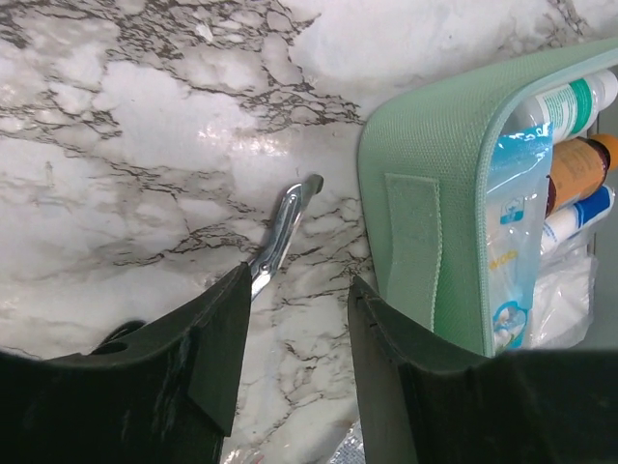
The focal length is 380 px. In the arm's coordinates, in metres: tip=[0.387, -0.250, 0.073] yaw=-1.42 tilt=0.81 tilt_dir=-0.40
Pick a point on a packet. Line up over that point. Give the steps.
Packet: at (518, 181)
Going straight down, the gripper lands at: (249, 253)
Offset right in the picture ≈ 0.134 m
Offset up in the picture ≈ 0.035 m
Picture right, in the arm's axes = (cos(yaw), sin(yaw)) = (cos(-1.42), sin(-1.42)) = (0.150, -0.989)
Picture up, in the arm's axes = (-sin(yaw), cos(yaw)) = (0.989, 0.150)
Move = offset right * picture right + offset up * picture up = 0.134 * (0.150, -0.989) + 0.035 * (0.989, 0.150) = (0.055, -0.127) m
Goal = tip + move = (0.387, -0.250) + (0.055, -0.127) = (0.442, -0.377) m
Distance to move = sqrt(0.055^2 + (-0.127)^2) = 0.138 m
Lined up before the move (within 0.02 m)? 0.138 >= 0.02, so no
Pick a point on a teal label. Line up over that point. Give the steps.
Teal label: at (586, 97)
Going straight down, the gripper lands at: (249, 253)
Offset right in the picture ≈ 0.182 m
Offset up in the picture ≈ 0.082 m
Picture right, in the arm's axes = (cos(yaw), sin(yaw)) = (cos(-1.42), sin(-1.42)) = (0.150, -0.989)
Picture up, in the arm's axes = (-sin(yaw), cos(yaw)) = (0.989, 0.150)
Move = offset right * picture right + offset up * picture up = 0.182 * (0.150, -0.989) + 0.082 * (0.989, 0.150) = (0.108, -0.168) m
Goal = tip + move = (0.387, -0.250) + (0.108, -0.168) = (0.495, -0.418) m
Distance to move = sqrt(0.108^2 + (-0.168)^2) = 0.200 m
Lined up before the move (within 0.02 m)? 0.200 >= 0.02, so no
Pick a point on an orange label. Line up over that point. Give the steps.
Orange label: at (577, 169)
Going straight down, the gripper lands at: (249, 253)
Offset right in the picture ≈ 0.190 m
Offset up in the picture ≈ 0.041 m
Picture right, in the arm's axes = (cos(yaw), sin(yaw)) = (cos(-1.42), sin(-1.42)) = (0.150, -0.989)
Picture up, in the arm's axes = (-sin(yaw), cos(yaw)) = (0.989, 0.150)
Move = offset right * picture right + offset up * picture up = 0.190 * (0.150, -0.989) + 0.041 * (0.989, 0.150) = (0.069, -0.182) m
Goal = tip + move = (0.387, -0.250) + (0.069, -0.182) = (0.456, -0.432) m
Distance to move = sqrt(0.069^2 + (-0.182)^2) = 0.195 m
Lined up before the move (within 0.02 m)? 0.195 >= 0.02, so no
